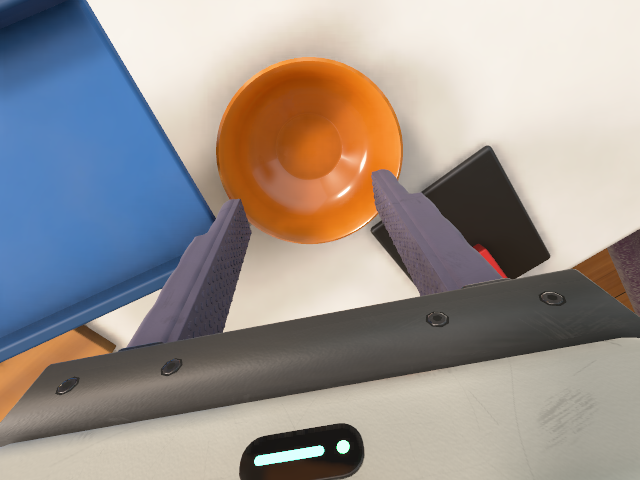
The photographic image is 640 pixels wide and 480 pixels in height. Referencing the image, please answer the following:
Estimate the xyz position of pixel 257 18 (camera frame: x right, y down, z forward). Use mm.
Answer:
(-42, -150, 228)

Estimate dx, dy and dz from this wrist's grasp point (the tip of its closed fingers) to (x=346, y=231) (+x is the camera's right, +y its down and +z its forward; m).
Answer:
(0.026, 0.016, 0.044)

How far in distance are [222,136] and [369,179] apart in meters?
0.112

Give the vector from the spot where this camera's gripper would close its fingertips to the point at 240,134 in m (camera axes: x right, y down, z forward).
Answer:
(-0.050, -0.052, 0.031)

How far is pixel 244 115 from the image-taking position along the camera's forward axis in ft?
0.754

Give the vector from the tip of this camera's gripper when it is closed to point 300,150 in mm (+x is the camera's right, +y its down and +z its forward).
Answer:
(-9, -47, 57)

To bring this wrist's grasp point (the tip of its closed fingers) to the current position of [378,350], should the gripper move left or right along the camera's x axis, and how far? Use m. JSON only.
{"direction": "right", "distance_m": 0.018}

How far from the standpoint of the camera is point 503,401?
0.053 meters

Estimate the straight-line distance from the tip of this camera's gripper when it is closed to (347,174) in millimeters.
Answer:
75

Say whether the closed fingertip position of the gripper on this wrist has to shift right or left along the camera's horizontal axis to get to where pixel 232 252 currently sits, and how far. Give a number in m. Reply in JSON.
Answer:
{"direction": "left", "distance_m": 0.037}

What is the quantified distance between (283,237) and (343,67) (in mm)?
119

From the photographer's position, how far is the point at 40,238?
0.181m

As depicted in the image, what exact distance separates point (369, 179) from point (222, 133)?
0.368 feet

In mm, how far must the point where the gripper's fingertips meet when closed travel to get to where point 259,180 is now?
73

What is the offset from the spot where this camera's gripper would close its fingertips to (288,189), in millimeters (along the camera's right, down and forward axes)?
(-19, -18, 66)

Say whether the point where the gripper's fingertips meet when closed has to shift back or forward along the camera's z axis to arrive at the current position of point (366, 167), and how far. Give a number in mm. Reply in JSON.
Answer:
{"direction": "forward", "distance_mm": 55}

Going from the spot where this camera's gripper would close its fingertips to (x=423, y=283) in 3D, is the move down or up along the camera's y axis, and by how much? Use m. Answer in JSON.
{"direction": "down", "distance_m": 0.038}

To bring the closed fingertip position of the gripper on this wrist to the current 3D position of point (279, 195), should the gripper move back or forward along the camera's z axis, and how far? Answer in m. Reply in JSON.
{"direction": "forward", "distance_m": 0.064}

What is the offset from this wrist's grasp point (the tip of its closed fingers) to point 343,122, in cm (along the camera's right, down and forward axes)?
(2.4, -6.5, 4.6)

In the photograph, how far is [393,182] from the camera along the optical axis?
17.7cm
